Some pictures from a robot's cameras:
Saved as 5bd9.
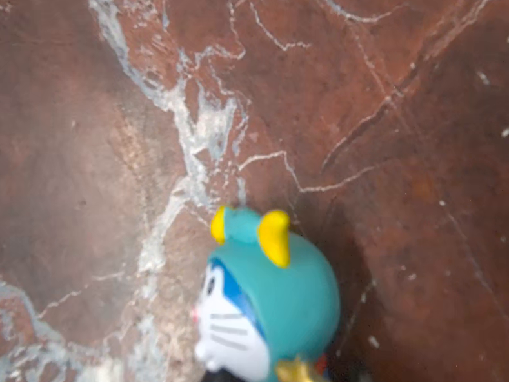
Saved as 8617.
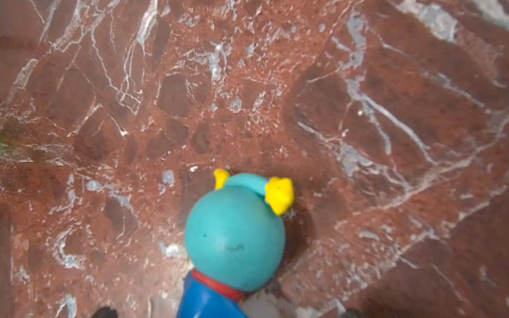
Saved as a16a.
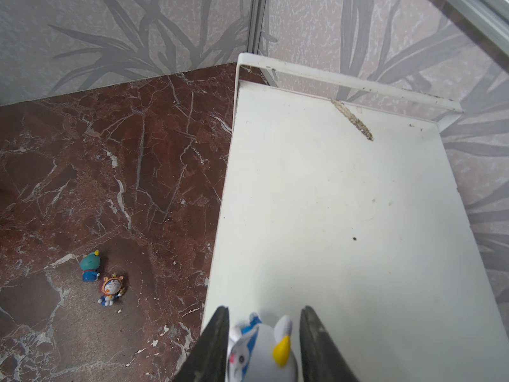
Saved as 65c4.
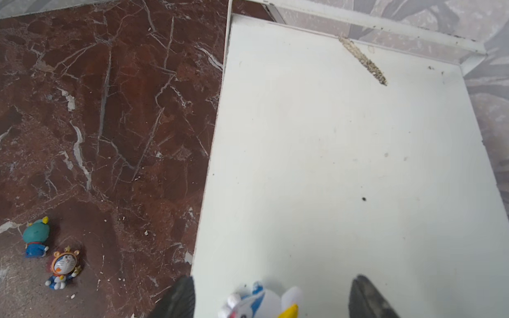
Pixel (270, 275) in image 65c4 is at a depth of 0.145 m.
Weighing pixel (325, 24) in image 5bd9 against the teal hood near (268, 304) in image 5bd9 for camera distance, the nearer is the teal hood near (268, 304) in image 5bd9.
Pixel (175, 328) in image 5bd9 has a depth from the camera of 0.112 m.
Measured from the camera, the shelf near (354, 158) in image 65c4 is 0.177 m away.
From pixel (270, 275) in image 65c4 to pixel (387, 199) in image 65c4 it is 0.084 m.
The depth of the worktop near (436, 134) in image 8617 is 0.114 m.
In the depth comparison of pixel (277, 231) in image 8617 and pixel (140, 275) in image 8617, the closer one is pixel (277, 231) in image 8617.
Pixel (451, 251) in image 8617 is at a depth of 0.107 m.
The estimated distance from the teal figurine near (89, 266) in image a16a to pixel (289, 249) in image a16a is 0.420 m.
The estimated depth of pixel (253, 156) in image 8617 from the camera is 0.127 m.
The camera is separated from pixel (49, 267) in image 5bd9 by 0.119 m.
